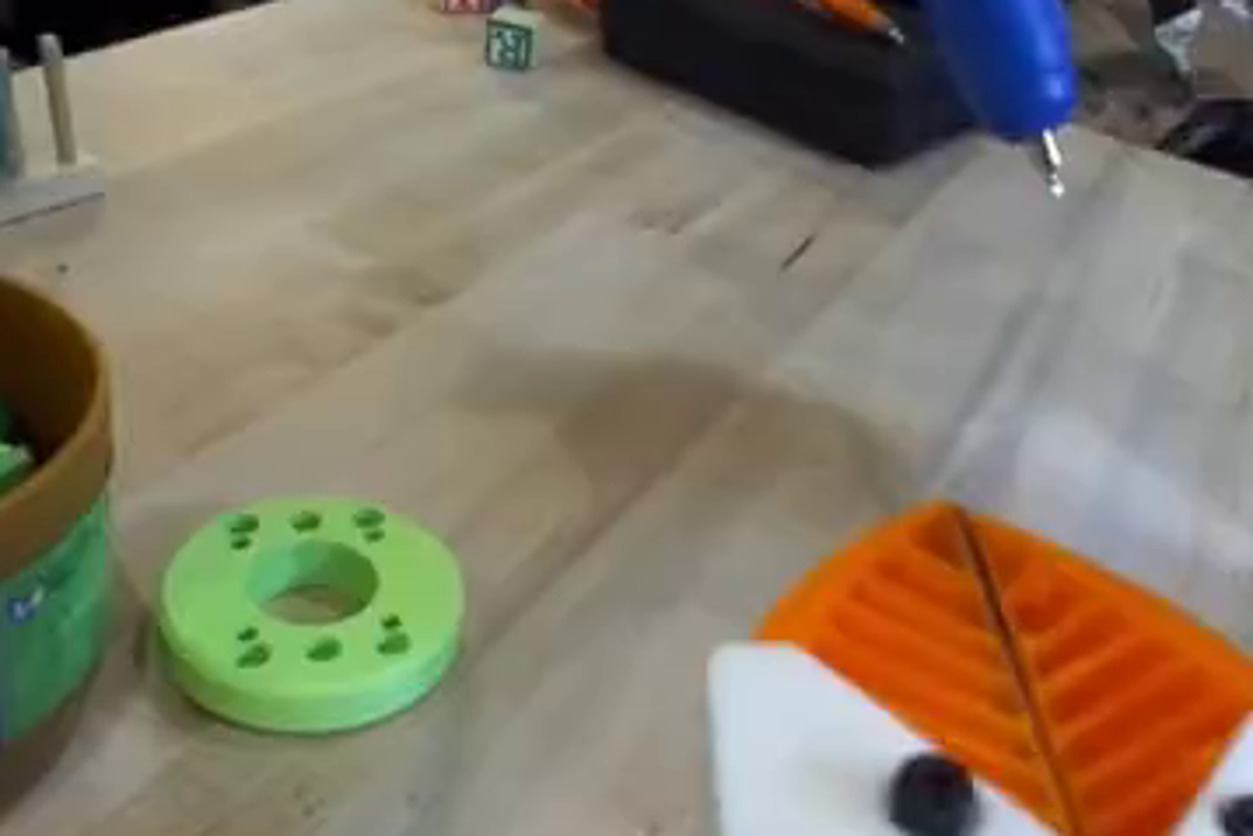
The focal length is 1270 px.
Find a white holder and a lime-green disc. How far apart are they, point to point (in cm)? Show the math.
White holder: at (40, 187), depth ≈ 57.1 cm
Lime-green disc: at (309, 596), depth ≈ 39.8 cm
Difference in the image plane ≈ 23.7 cm
Depth difference = 57.1 - 39.8 = 17.3 cm
Straight-line distance = sqrt(difference in the image plane^2 + depth difference^2) = sqrt(23.7^2 + 17.3^2) = 29.3 cm
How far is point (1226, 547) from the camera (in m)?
0.506
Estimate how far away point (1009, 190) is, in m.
0.789
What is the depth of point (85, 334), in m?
0.327
